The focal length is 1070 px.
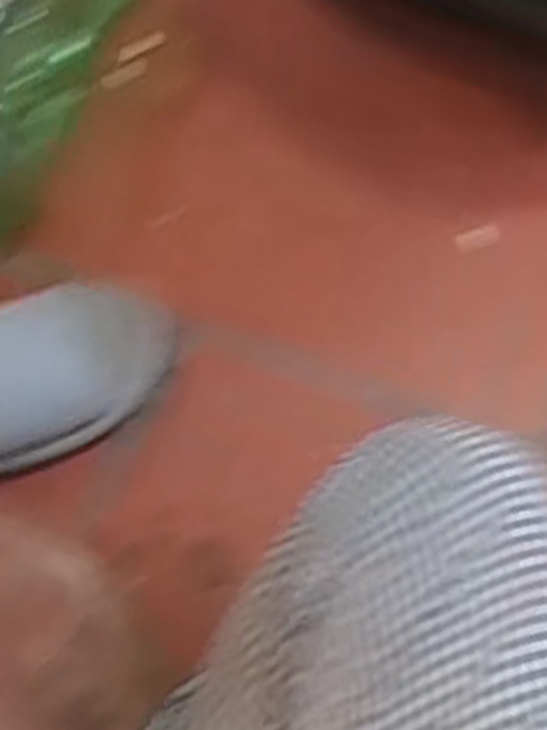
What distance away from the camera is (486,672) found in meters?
0.47

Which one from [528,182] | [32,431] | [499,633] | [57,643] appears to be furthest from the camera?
[528,182]

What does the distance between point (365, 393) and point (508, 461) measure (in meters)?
0.24

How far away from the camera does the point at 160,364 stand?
738 mm

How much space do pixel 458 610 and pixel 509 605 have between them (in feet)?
0.08

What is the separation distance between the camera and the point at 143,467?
72.0cm

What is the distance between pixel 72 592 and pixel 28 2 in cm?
46.8

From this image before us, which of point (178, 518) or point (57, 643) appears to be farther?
point (178, 518)

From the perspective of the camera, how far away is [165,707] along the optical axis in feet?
1.96

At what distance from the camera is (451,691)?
46.3 cm

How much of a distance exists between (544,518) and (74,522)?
0.32m

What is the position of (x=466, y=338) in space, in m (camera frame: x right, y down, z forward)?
(0.138, -0.018, 0.763)

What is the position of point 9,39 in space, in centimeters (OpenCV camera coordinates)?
(-18.9, -23.1, 79.7)

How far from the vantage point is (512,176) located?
781 millimetres

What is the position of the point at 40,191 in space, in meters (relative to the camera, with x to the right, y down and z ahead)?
(-0.171, -0.126, 0.802)

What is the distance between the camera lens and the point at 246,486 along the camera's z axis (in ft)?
2.39

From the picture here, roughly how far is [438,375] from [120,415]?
226mm

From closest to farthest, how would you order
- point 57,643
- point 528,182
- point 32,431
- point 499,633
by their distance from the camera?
point 499,633
point 57,643
point 32,431
point 528,182

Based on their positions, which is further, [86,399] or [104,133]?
[104,133]

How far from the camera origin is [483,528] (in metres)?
0.50

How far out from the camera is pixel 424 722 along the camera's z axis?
45.8 cm

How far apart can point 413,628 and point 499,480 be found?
88mm

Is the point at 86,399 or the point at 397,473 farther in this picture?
the point at 86,399
